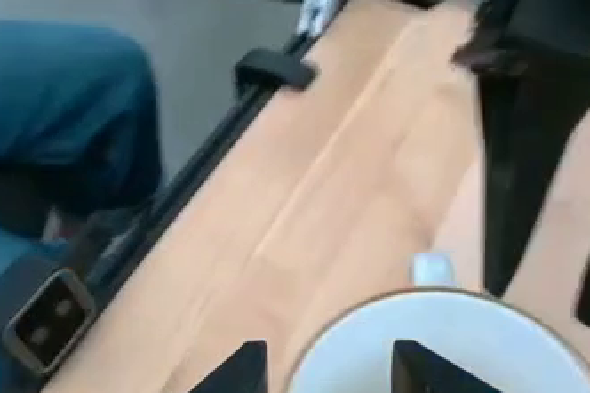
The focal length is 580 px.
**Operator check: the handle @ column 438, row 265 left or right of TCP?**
Right

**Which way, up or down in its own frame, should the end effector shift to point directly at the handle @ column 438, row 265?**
Down

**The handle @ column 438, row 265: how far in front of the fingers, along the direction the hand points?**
~211mm

